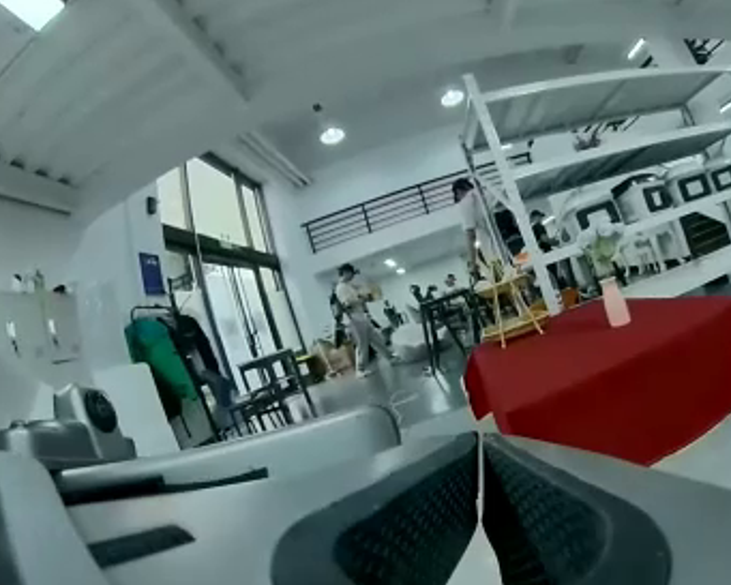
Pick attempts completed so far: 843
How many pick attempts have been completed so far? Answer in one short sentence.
So far, 843 pick attempts have been completed.
Give the depth of the vase seen at (614, 307) relative to the camera.
67 cm.
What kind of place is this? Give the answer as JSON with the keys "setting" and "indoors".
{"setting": "a large, high-ceilinged workspace with tall windows and shelving", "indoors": true}
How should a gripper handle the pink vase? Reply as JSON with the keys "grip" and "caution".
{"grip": "close gently around the body and keep it upright", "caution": "avoid squeezing hard or knocking it over, as it may be fragile"}
Roughly how far is the vase seen at (614, 307) from the spot at (251, 39) in the actual scene?
249 cm.
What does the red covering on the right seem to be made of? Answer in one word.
Fabric
Estimate the camera's range to the spot at (714, 356).
40 cm.
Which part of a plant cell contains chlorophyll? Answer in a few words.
The chloroplasts
